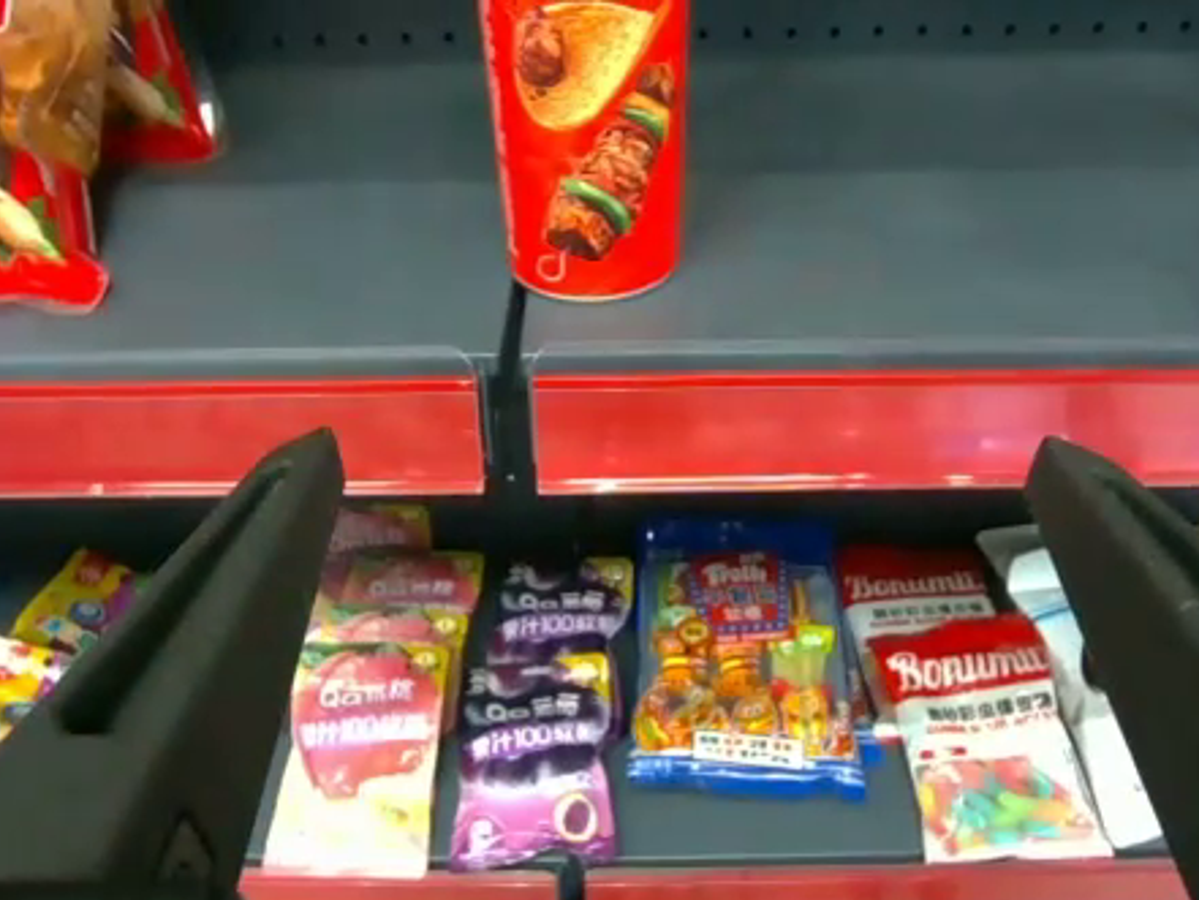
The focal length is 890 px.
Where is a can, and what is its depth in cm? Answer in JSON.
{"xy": [585, 55], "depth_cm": 26.9}
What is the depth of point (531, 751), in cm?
62.9
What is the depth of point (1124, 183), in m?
0.39
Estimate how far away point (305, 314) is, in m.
0.32
